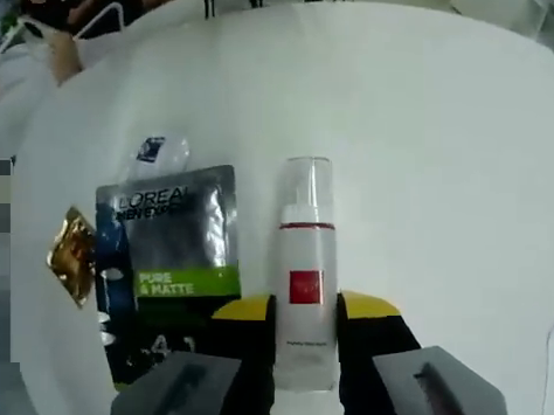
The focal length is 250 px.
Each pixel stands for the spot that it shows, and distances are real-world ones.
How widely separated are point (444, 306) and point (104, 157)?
28.7 centimetres

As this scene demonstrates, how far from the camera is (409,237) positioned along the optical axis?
14.1 cm

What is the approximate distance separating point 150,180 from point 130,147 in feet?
0.147

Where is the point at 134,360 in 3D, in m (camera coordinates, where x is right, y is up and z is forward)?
(-0.101, -0.107, 0.126)

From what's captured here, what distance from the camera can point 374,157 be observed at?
6.28 inches

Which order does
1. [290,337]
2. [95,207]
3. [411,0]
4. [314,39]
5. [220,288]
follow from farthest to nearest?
[411,0]
[314,39]
[95,207]
[220,288]
[290,337]

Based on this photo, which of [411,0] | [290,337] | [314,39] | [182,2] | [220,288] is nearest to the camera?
[290,337]

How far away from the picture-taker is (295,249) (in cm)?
11.8

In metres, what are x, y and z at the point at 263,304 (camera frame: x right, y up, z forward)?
(-0.007, -0.043, 0.104)

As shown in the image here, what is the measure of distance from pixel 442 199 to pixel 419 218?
0.085 feet

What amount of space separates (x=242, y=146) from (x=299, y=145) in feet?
0.131

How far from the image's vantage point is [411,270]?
135mm

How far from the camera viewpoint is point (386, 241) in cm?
14.2

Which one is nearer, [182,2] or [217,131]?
[217,131]

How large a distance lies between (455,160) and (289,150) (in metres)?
0.131

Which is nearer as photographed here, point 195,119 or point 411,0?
point 195,119

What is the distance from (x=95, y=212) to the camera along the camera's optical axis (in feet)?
0.535

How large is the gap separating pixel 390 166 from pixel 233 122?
11.9cm

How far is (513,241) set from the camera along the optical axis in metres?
0.130

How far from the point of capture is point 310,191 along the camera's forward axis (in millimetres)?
135

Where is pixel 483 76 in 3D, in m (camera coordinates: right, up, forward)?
(0.237, 0.150, 0.183)

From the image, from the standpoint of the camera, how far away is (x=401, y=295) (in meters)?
0.132

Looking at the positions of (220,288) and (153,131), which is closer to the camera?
(220,288)
